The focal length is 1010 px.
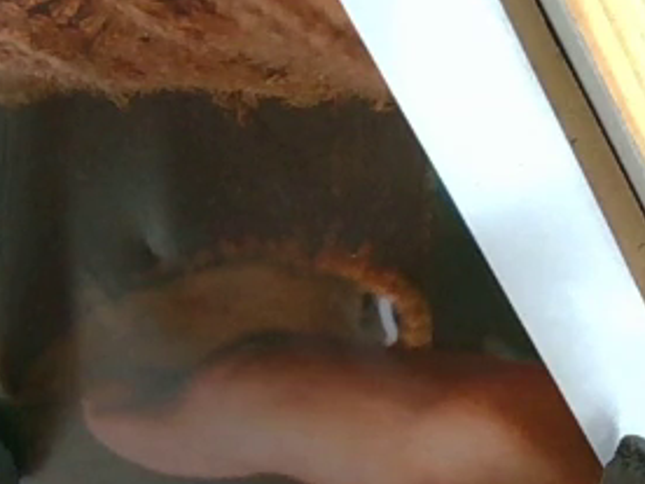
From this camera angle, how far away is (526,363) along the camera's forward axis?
0.468ft

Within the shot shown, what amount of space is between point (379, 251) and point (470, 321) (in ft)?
0.056

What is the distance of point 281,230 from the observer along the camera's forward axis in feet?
0.435

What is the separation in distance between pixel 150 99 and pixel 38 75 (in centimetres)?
1.3

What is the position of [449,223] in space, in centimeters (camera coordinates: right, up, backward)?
(1.7, 0.2, -13.3)

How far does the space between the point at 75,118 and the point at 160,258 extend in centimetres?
2.1

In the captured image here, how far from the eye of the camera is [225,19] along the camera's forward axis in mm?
121

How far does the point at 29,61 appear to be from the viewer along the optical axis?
0.122 metres

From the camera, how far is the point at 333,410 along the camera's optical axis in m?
0.145

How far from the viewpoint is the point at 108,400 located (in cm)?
14.2

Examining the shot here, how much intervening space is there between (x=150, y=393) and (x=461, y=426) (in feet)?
0.149

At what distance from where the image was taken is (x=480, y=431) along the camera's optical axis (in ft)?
0.484

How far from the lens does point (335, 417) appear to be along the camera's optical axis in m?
0.145

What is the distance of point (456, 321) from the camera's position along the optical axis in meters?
0.139

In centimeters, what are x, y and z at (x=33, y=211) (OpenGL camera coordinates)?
(-3.7, 0.4, -13.0)

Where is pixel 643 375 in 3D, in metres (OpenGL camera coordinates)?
(0.046, -0.019, -0.144)

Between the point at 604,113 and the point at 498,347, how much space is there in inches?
1.38
